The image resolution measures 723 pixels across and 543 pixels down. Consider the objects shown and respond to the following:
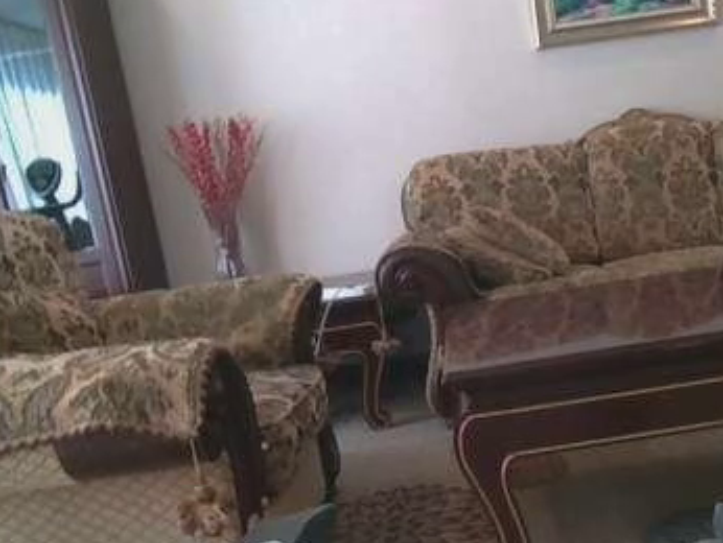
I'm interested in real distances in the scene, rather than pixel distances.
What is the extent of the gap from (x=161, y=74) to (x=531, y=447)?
8.886ft

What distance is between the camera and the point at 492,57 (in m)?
3.58

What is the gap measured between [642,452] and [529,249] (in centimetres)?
88.2

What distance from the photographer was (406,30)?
11.835 feet

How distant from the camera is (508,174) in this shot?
333.9 centimetres

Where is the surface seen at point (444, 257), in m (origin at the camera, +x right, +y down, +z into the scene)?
(0.286, -0.044, 2.807)

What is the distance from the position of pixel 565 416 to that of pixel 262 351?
915 millimetres

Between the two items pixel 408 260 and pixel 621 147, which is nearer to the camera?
pixel 408 260

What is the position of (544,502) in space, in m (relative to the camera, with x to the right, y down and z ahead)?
(0.482, 0.611, 2.100)

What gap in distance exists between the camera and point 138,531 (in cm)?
152.2

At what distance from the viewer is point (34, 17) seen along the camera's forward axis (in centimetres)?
338.6

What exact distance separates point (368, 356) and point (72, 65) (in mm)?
1598

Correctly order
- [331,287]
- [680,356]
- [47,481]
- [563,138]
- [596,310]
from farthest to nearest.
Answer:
1. [563,138]
2. [331,287]
3. [596,310]
4. [680,356]
5. [47,481]

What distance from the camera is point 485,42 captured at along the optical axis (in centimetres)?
357.5

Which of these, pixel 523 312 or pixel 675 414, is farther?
pixel 523 312

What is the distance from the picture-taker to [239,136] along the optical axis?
12.042ft

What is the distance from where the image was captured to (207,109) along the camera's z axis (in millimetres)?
3738

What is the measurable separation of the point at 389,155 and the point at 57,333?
2002mm

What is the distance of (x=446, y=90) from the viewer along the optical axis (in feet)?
11.87

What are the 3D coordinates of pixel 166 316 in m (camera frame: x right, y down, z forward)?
(-0.526, 0.128, 2.355)

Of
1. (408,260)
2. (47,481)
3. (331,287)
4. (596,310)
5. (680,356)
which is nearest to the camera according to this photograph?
(47,481)

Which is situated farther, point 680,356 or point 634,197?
point 634,197

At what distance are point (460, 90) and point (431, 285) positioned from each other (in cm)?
117.6
